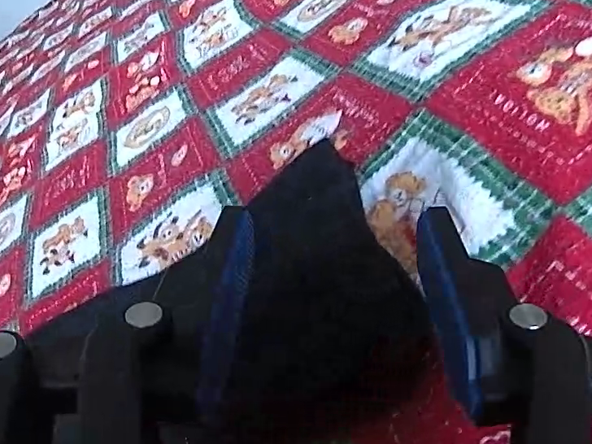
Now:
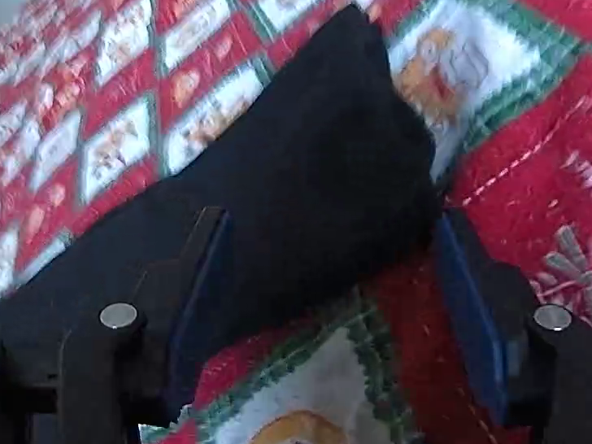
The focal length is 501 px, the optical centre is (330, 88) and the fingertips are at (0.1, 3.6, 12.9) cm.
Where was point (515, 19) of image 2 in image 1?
[487, 175]
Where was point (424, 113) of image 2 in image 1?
[397, 258]
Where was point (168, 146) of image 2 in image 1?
[121, 254]
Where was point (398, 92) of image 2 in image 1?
[372, 232]
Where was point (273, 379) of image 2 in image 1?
out of view
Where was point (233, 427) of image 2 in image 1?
out of view
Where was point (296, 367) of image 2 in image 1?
out of view
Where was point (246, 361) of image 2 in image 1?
out of view
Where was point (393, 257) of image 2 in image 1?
[372, 406]
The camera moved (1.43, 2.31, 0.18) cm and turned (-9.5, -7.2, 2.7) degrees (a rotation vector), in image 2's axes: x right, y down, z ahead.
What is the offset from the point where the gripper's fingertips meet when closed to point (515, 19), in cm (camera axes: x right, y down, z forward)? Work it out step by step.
In image 1: (487, 175)
Lens distortion: too large to triangulate
Depth by eye ~ 16.1 cm
Right of the camera ~ 6.3 cm
Down from the camera ~ -2.4 cm
Offset = (right, down, depth) - fingertips = (6.3, -2.4, 16.1) - (0.1, 3.6, 12.9) = (6.2, -6.0, 3.2) cm
Is that point where the fingertips would close? no
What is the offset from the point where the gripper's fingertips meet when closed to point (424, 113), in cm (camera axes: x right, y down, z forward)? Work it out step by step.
In image 1: (397, 258)
Lens distortion: too large to triangulate
Depth by eye ~ 17.1 cm
Right of the camera = (x - centre x) * depth / focal length = (424 - 330) * 17.1 / 501 = 3.2 cm
Down from the camera = (y - centre y) * depth / focal length = (113 - 88) * 17.1 / 501 = 0.9 cm
Offset = (right, down, depth) - fingertips = (3.2, 0.9, 17.1) - (0.1, 3.6, 12.9) = (3.1, -2.7, 4.2) cm
Is that point where the fingertips would close? no
